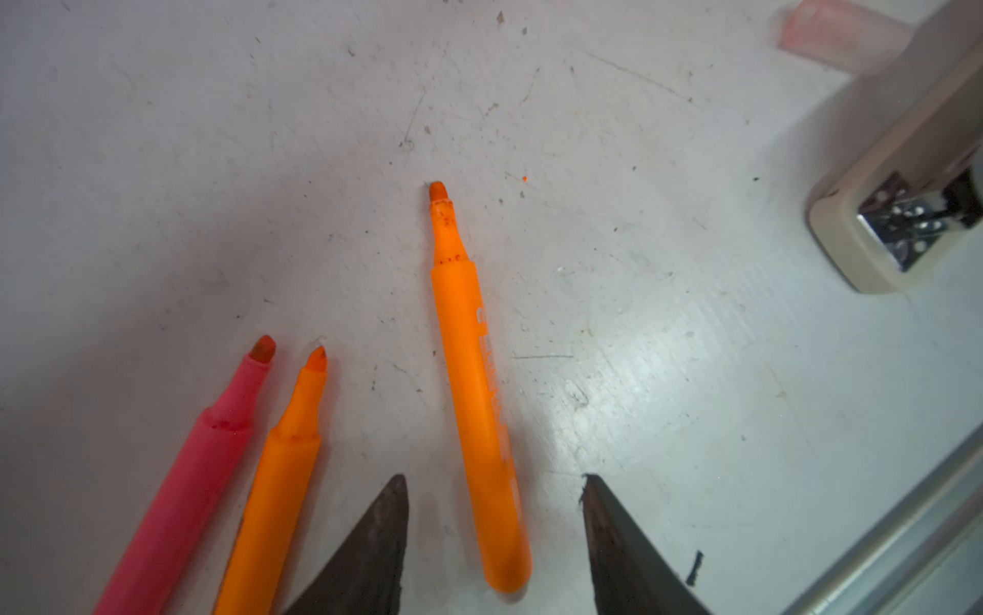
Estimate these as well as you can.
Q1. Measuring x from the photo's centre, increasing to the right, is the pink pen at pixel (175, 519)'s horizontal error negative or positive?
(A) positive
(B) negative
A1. B

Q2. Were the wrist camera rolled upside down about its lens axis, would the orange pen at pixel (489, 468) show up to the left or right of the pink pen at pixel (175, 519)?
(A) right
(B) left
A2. B

